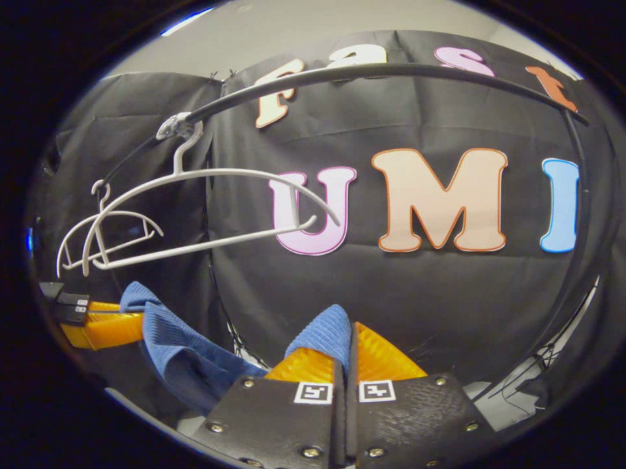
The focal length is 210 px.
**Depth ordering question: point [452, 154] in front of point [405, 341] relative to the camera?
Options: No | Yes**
Yes

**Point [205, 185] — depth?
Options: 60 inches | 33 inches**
33 inches

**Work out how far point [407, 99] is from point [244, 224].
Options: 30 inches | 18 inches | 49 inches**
30 inches

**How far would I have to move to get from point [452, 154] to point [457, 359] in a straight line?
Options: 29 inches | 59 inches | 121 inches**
29 inches

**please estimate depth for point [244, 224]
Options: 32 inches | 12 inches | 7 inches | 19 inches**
32 inches

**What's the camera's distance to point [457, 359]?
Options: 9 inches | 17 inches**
17 inches

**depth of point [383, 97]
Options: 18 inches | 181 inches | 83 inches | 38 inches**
18 inches

